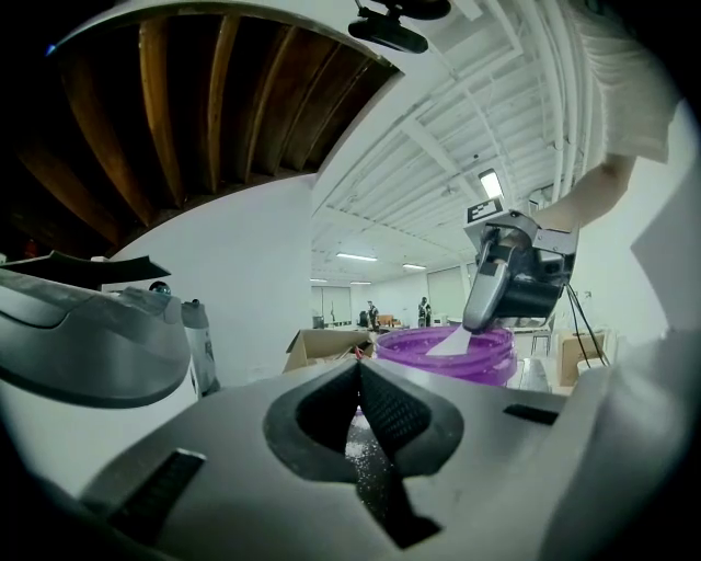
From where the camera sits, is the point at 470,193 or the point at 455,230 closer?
the point at 470,193

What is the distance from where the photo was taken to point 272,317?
1334 millimetres

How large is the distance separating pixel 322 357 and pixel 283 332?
61.7 cm

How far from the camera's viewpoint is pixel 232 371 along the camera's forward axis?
103.4 cm

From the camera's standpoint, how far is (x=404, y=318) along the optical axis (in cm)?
515.3

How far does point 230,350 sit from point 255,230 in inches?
39.35

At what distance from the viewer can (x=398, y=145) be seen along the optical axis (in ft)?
4.60

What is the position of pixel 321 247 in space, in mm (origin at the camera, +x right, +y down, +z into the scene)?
(-775, -749, 3861)

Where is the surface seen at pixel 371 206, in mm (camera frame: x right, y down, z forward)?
(285, -1149, 2505)

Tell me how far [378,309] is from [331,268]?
219.6 centimetres

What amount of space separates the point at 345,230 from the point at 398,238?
122.5 cm

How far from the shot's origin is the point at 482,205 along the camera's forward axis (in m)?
0.19

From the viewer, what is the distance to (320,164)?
156.8 cm

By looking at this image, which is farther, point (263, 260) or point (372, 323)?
point (372, 323)

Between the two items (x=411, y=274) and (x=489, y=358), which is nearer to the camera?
(x=489, y=358)

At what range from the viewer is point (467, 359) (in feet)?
0.34

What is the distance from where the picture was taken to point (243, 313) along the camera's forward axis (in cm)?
116.6

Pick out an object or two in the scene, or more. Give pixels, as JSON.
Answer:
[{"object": "bowl", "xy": [445, 354]}]
